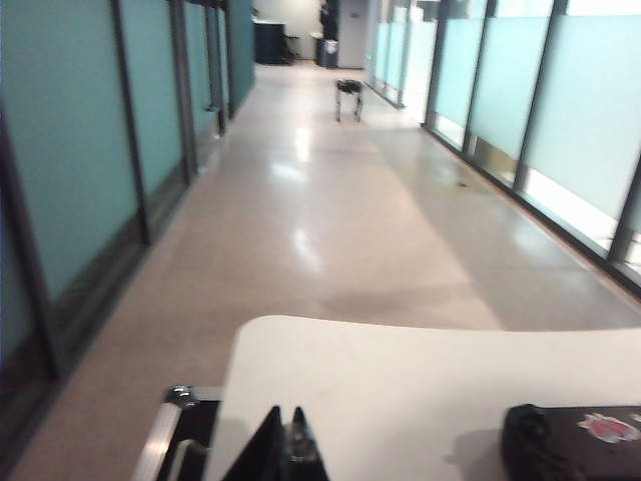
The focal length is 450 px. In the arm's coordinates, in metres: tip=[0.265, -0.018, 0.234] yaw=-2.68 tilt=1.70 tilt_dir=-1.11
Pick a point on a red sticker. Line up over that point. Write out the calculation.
Red sticker: pixel (611, 430)
Where the gripper would land: below the picture
Error right in the picture ≈ 0.268 m
Error up in the picture ≈ 0.255 m
Picture right, in the arm's axes = (cos(yaw), sin(yaw)) = (cos(-2.68), sin(-2.68)) = (-0.895, -0.445)
Picture up, in the arm's axes = (-sin(yaw), cos(yaw)) = (0.445, -0.895)
Move = error right × picture right + error up × picture up = 0.268 × (-0.895, -0.445) + 0.255 × (0.445, -0.895) = (-0.126, -0.347) m
Target = tip + move = (0.265, -0.018) + (-0.126, -0.347) = (0.139, -0.365) m
Distance to move = √((-0.126)² + (-0.347)²) = 0.369 m
Lined up to begin with (within 0.02 m)? 0.369 ≥ 0.02, so no
